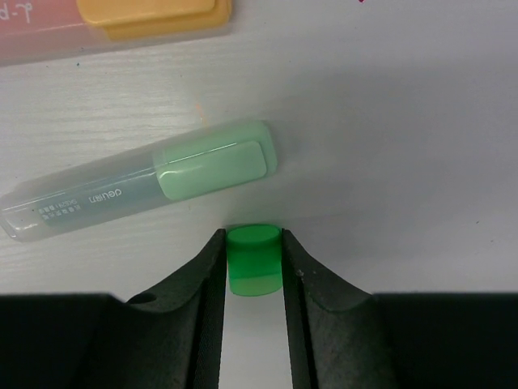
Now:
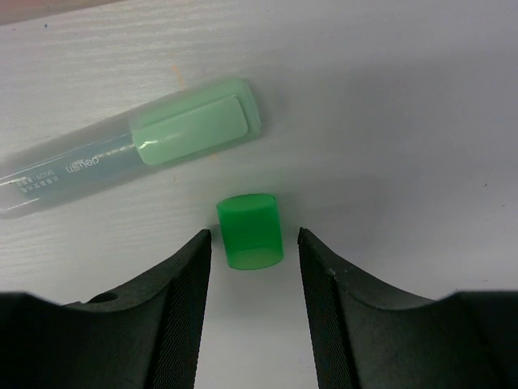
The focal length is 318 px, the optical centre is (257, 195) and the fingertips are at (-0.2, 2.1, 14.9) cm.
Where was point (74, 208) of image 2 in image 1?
[88, 232]
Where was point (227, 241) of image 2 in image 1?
[233, 268]
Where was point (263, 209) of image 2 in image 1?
[268, 241]
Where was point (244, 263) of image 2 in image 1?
[248, 290]
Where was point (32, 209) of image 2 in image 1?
[50, 233]
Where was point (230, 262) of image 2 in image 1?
[233, 289]
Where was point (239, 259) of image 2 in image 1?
[243, 286]
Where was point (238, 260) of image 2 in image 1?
[242, 287]
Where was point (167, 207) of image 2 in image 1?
[179, 233]
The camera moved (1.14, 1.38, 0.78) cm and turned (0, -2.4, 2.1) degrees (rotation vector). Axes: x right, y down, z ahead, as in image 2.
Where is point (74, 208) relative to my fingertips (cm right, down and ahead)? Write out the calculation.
Match in image 1: (88, 232)
Lens distortion: small
Without the rotation = (88, 232) rotated by (0, 2.4, -2.1) degrees = (106, 237)
Shift in x = 106 - 74 = 32 px
Pixels from centre = 106 - 257 = -151 px
Depth = (focal length × move right - pixels from centre × move ahead) / shift = (318 × 1.14 - (-151) × 0.78) / 32 = (362.52 - (-117.78)) / 32 = 480.3 / 32 = 15.0 cm
Right of the camera ≈ -8.8 cm
Down from the camera ≈ 0.6 cm
Offset = (right, down, depth) - fingertips = (-8.8, 0.6, 15.0) - (-0.2, 2.1, 14.9) = (-8.6, -1.5, 0.1) cm
Would closing now pinch that exact spot? no
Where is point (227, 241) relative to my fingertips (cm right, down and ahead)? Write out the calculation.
Match in image 1: (233, 268)
Lens distortion: small
Without the rotation = (233, 268) rotated by (0, 2.4, -2.1) degrees = (249, 268)
Shift in y = 268 - 241 = 27 px
Pixels from centre = 268 - 195 = 73 px
Depth = (focal length × move down - pixels from centre × move ahead) / shift = (318 × 1.38 - 73 × 0.78) / 27 = (438.84 - 56.94) / 27 = 381.9 / 27 = 14.1 cm
Right of the camera = (x - centre x) × depth / focal length = (227 - 257) × 14.1 / 318 = -1.3 cm
Down from the camera = (y - centre y) × depth / focal length = (241 - 195) × 14.1 / 318 = 2.0 cm
Offset = (right, down, depth) - fingertips = (-1.3, 2.0, 14.1) - (-0.2, 2.1, 14.9) = (-1.1, -0.1, -0.8) cm
Would closing now pinch that exact spot? yes
